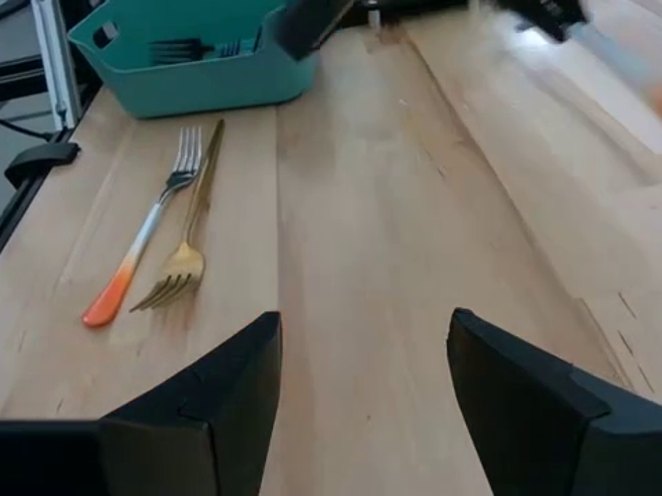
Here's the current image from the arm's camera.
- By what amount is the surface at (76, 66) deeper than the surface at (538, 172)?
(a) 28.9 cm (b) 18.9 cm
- (b) 18.9 cm
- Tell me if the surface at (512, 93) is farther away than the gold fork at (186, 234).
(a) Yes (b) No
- (a) Yes
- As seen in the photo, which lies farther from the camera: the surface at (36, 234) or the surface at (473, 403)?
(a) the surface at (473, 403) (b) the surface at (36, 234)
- (b) the surface at (36, 234)
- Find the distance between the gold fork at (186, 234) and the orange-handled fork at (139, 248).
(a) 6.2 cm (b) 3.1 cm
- (b) 3.1 cm
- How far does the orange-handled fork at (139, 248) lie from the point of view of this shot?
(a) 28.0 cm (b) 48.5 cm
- (a) 28.0 cm
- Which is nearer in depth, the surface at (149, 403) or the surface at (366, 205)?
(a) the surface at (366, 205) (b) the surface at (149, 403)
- (b) the surface at (149, 403)
